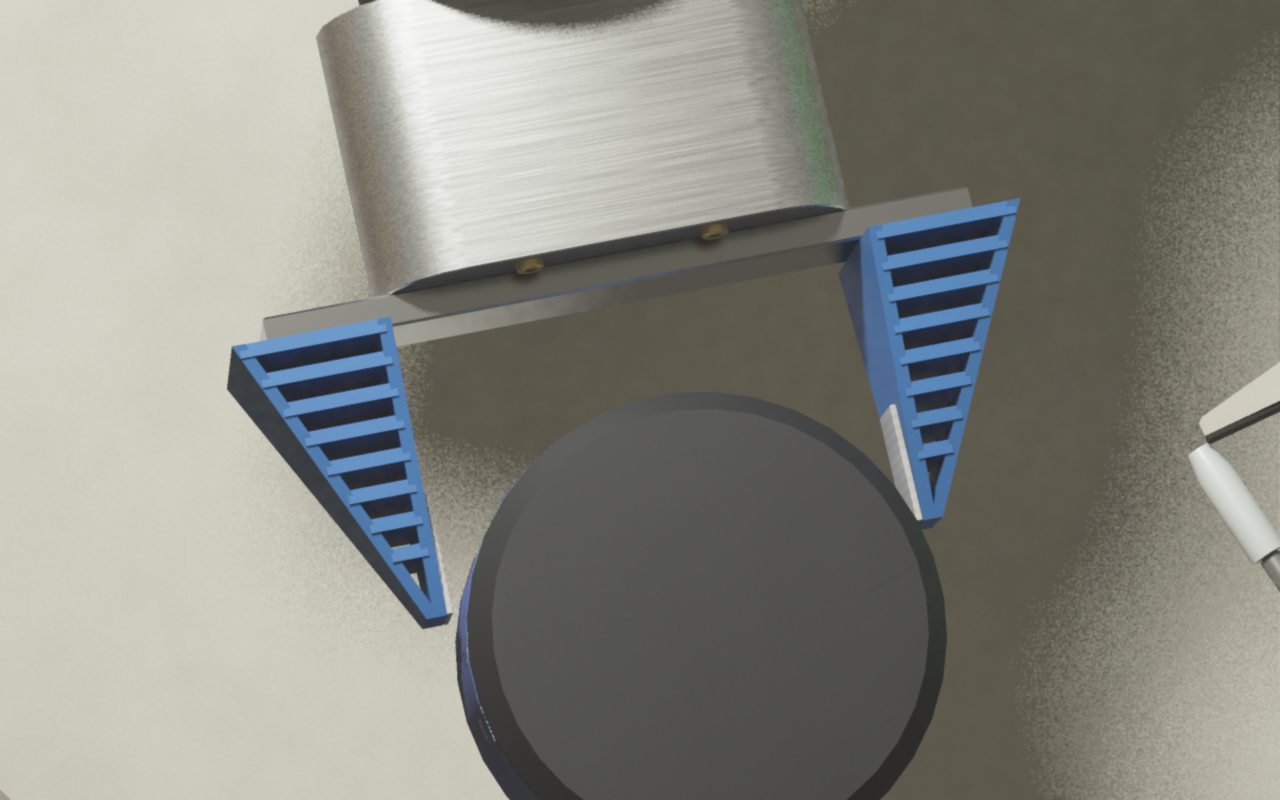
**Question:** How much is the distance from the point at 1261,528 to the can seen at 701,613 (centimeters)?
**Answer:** 25.2

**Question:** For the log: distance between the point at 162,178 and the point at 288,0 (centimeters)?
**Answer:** 5.8

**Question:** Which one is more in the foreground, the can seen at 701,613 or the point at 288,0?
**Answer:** can seen at 701,613

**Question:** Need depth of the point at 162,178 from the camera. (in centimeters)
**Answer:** 112.7

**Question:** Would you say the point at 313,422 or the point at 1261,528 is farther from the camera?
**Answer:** point at 1261,528

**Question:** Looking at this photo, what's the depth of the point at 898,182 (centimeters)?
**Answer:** 112.5

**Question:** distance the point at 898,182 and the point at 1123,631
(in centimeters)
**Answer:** 12.9

